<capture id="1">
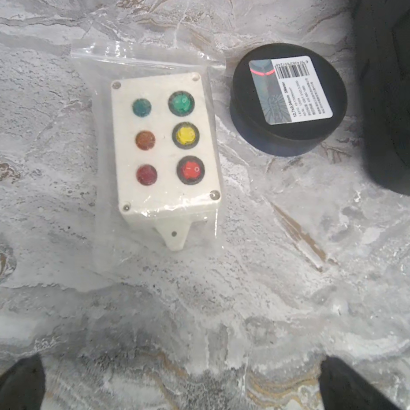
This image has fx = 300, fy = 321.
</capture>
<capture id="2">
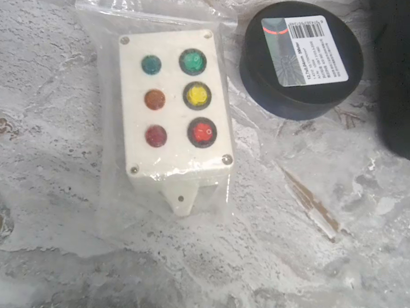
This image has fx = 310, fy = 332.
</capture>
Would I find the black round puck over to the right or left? right
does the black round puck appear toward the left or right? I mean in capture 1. right
